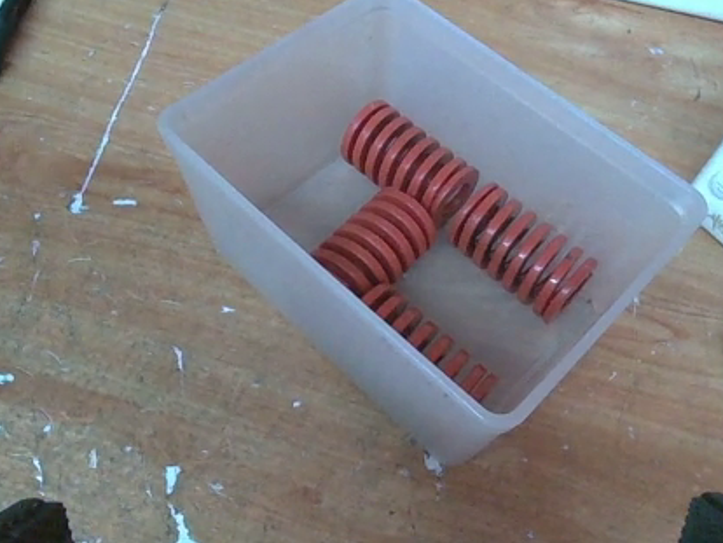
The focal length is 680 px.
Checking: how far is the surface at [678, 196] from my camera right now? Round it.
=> Looks like 21 cm.
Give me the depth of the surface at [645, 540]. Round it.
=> 22 cm from the camera.
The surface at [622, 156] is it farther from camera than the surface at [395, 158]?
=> no
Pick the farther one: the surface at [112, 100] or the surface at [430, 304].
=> the surface at [112, 100]
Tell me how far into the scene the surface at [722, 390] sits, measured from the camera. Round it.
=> That's 26 cm.
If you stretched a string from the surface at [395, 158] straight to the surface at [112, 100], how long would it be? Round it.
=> About 14 cm apart.
